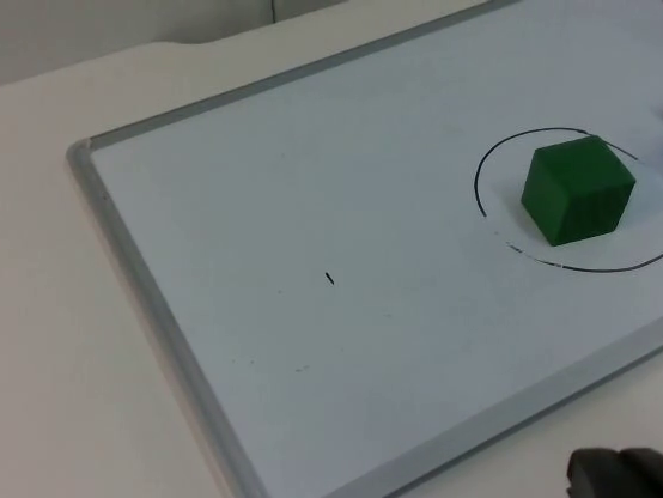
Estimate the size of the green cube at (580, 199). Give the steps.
True size ~ 6.7 cm
Edge pixels: (567, 143), (589, 237)
Apparent size = sqrt((589 - 567)**2 + (237 - 143)**2) = 97 px
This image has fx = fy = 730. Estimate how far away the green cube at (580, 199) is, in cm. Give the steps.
Distance from the camera = focal length * true size / apparent size = 730 * 6.7 / 97 = 50.4 cm
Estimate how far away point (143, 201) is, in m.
0.57
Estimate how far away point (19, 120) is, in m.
0.65
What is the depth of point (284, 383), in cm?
45.5
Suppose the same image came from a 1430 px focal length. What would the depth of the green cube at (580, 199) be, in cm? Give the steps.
Distance from the camera = focal length * true size / apparent size = 1430 * 6.7 / 97 = 98.8 cm
